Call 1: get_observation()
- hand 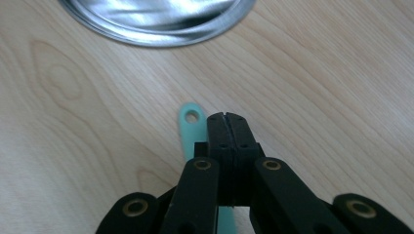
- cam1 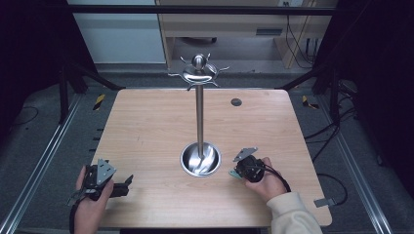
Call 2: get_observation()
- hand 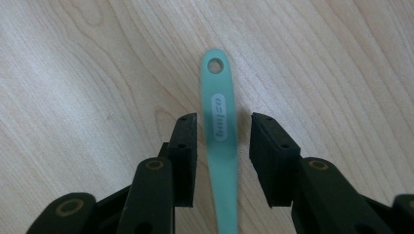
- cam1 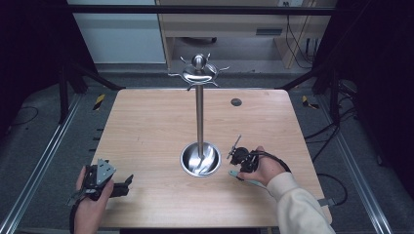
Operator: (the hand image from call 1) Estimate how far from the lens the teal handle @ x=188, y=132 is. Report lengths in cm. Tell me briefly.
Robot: Looks like 11.8 cm.
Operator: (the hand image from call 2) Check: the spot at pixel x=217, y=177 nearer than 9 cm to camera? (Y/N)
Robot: N.
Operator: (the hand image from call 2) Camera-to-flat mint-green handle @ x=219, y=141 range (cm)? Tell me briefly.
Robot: Maybe 11.3 cm.
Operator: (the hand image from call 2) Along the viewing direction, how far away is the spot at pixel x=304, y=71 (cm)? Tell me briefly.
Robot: Roughly 11.4 cm.
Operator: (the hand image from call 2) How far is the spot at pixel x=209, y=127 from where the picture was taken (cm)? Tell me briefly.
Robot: Around 11.2 cm.
